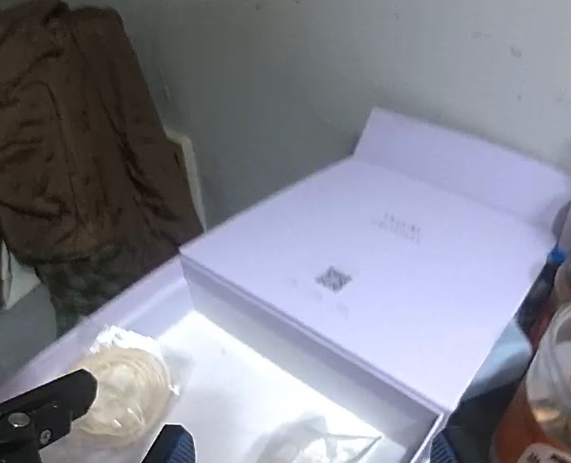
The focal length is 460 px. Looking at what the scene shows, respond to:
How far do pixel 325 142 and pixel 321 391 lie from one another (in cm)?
37.2

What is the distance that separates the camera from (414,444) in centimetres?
24.9

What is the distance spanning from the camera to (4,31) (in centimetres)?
61.6

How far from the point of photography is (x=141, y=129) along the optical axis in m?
0.80

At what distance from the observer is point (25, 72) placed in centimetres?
63.2

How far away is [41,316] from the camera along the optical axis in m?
0.73

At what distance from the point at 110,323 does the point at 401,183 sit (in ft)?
0.92

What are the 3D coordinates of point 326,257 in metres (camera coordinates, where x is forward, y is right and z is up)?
(0.330, 0.029, -0.018)

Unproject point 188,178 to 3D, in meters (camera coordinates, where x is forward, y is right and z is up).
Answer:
(0.898, -0.190, 0.107)

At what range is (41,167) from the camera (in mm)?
678

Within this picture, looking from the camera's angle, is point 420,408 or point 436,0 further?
point 436,0

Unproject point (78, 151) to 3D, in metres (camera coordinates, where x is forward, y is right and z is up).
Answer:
(0.722, -0.347, 0.145)

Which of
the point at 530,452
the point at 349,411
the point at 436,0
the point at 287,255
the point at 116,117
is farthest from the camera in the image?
the point at 116,117

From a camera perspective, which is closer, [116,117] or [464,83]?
[464,83]

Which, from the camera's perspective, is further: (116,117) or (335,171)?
(116,117)

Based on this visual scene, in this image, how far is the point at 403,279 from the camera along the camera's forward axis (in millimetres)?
306

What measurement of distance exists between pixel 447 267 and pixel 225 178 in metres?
0.57

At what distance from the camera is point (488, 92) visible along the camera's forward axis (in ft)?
1.28

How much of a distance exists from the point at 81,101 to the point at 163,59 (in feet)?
0.59

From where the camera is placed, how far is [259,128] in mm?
686

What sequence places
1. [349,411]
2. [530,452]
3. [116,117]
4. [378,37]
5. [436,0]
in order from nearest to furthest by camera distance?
1. [530,452]
2. [349,411]
3. [436,0]
4. [378,37]
5. [116,117]

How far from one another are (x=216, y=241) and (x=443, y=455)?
0.897ft

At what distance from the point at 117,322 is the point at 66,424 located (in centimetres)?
18.1
